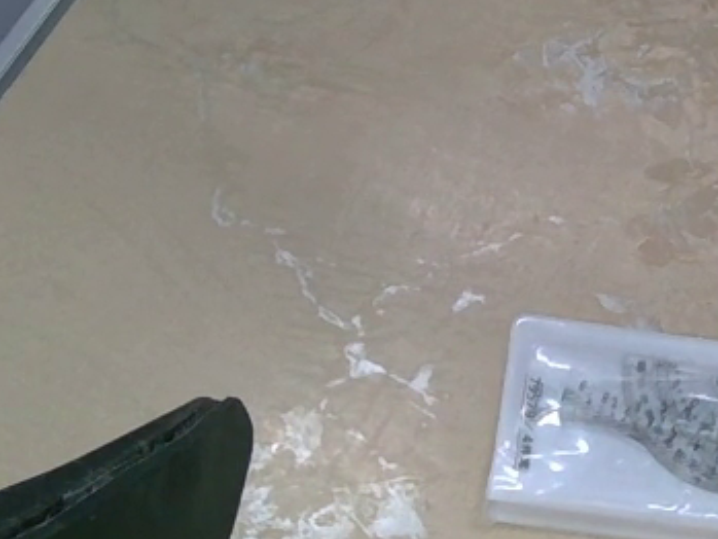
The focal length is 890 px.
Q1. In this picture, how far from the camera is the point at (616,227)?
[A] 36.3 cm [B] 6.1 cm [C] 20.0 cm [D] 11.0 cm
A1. A

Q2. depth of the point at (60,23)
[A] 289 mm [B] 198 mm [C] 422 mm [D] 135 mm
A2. C

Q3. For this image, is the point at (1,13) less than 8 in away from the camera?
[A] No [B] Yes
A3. A

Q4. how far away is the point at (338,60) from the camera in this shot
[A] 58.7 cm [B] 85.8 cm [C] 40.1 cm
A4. C

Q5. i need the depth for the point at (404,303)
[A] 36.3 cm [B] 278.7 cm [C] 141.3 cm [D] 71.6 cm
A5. A

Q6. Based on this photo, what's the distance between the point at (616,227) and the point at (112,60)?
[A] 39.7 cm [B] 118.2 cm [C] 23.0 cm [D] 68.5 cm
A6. C

